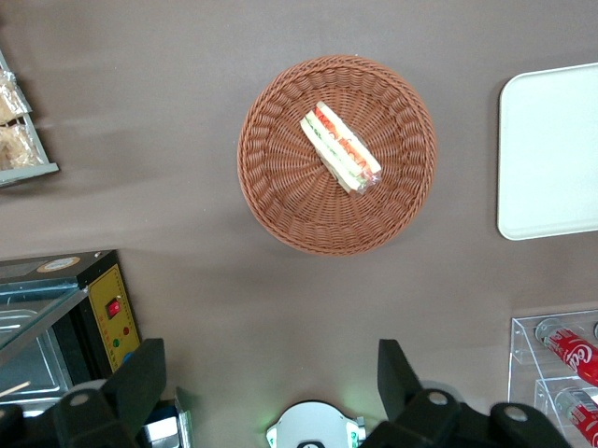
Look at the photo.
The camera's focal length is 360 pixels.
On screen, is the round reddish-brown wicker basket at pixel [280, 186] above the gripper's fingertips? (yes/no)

Yes.

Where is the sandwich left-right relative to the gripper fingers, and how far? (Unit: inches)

Something like 2.6 inches right.

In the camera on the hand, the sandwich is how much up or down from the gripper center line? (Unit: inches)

Around 4.2 inches up, I think.

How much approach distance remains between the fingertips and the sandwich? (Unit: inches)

13.7 inches more.

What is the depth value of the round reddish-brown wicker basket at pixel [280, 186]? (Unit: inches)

Depth: 23.1 inches.

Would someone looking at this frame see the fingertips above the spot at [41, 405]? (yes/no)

Yes.

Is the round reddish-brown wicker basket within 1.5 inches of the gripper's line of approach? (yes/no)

No.

